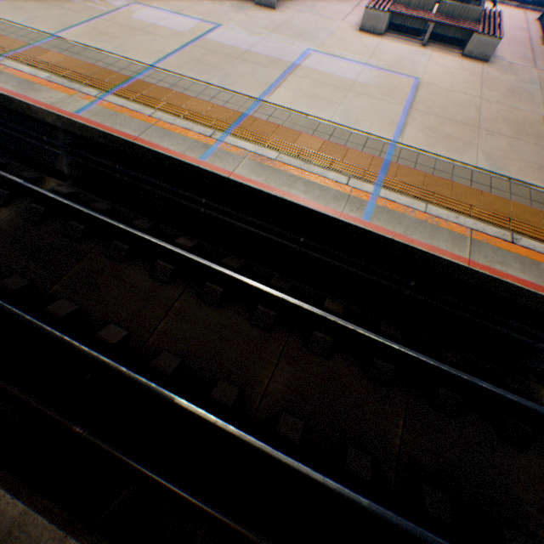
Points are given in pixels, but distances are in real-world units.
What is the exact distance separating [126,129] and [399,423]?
6876mm

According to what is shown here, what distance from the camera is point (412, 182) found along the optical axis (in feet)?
16.1

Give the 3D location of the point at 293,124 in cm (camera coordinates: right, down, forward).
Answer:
(45, -307, 566)

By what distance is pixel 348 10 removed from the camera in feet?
31.8

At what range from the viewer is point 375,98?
6.43m

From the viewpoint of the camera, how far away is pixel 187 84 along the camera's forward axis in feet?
20.4

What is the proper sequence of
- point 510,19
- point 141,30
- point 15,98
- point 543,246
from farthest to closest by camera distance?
1. point 510,19
2. point 141,30
3. point 15,98
4. point 543,246

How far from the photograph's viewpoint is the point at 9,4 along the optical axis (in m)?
7.86

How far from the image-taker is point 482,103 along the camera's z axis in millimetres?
6676

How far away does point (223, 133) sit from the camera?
5.31m

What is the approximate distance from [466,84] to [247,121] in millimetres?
6127

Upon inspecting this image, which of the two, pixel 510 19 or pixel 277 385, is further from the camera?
pixel 510 19

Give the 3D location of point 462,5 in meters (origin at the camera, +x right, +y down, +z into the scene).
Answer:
(5.49, -7.67, 7.83)

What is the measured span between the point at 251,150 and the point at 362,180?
212 cm

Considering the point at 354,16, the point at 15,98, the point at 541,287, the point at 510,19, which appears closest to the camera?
the point at 541,287

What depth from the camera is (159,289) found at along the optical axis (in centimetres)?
482

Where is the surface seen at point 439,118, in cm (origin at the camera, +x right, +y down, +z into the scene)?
(379, -347, 614)

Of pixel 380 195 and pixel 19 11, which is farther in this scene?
pixel 19 11

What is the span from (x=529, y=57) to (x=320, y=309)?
1110 centimetres

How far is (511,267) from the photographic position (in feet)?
13.3

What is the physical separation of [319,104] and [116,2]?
7.90m

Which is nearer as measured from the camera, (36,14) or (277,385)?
(277,385)

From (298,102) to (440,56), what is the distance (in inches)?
215
